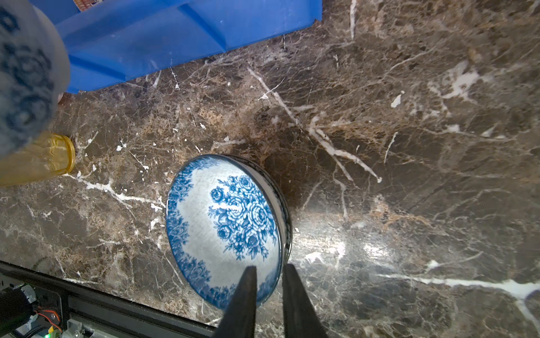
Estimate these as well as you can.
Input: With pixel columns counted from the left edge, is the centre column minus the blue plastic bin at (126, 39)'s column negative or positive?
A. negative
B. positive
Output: B
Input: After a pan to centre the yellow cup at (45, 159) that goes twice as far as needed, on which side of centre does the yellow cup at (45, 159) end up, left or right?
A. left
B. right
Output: B
